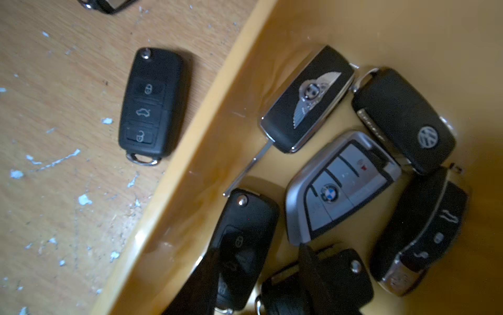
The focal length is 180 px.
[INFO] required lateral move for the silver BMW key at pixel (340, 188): Right.
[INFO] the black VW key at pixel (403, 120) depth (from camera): 105 mm.
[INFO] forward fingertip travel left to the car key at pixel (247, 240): 8 mm.
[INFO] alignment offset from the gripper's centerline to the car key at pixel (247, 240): 5 mm to the left; 3 mm up.
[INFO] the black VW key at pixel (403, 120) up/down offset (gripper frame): 59 mm up.
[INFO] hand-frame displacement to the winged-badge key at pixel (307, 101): 30 mm to the right; 69 mm up; 43 mm forward.
